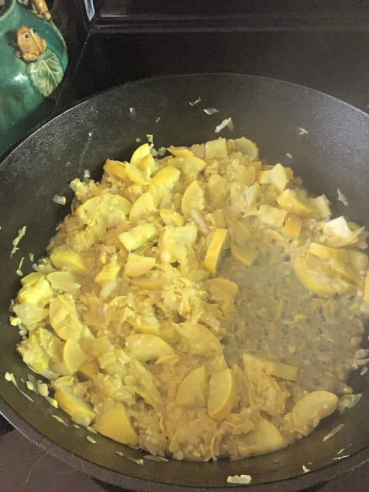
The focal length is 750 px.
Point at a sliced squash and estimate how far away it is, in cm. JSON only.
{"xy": [271, 366], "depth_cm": 59.5}
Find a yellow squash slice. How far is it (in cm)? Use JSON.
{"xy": [221, 394], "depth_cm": 57.6}
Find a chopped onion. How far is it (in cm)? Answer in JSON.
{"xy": [18, 240], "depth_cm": 64.4}
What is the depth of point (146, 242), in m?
0.68
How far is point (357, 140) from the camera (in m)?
0.66
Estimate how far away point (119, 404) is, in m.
0.58
